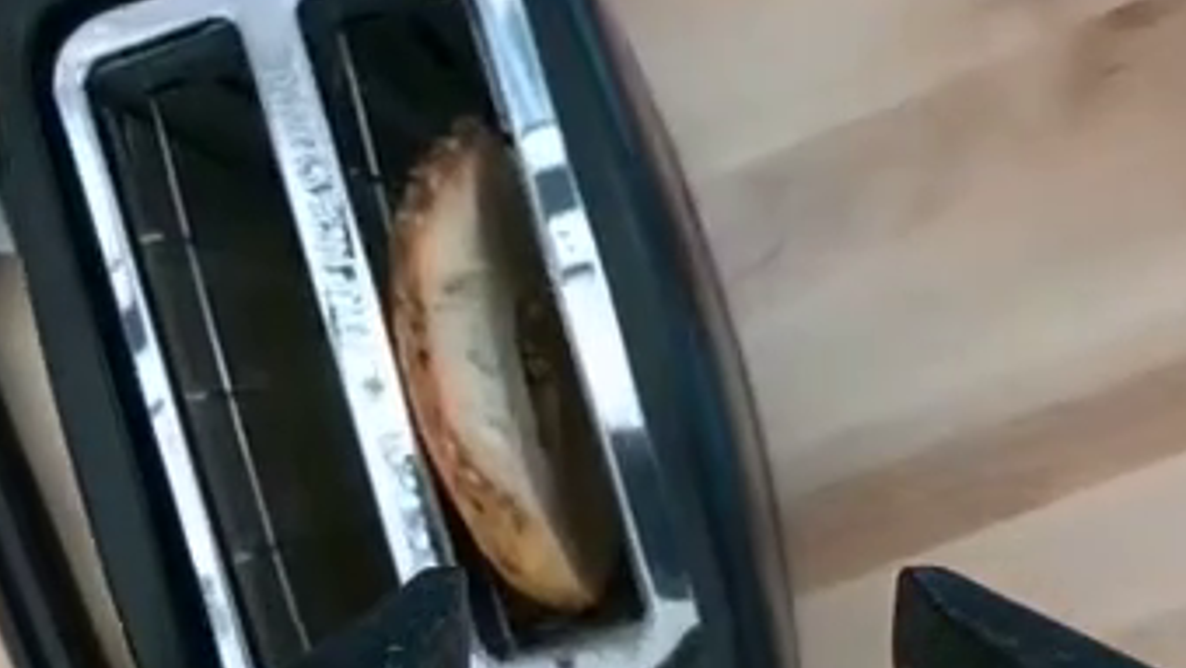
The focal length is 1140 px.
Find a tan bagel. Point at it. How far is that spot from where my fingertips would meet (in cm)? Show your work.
Where the fingertips would meet: at (686, 622), depth: about 11.0 cm
Tan bagel: at (495, 358), depth: about 19.6 cm
Ahead = object depth - fingertip depth = 19.6 - 11.0 = 8.6 cm
Right of the fingertips: about -2.5 cm
Down from the fingertips: about -3.0 cm
Straight-line distance = sqrt(ahead^2 + right^2 + down^2) = sqrt(8.6^2 + (-2.5)^2 + (-3.0)^2) = 9.4 cm
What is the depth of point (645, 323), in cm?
19.2
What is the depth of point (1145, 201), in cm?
33.7
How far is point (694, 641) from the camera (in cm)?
19.2
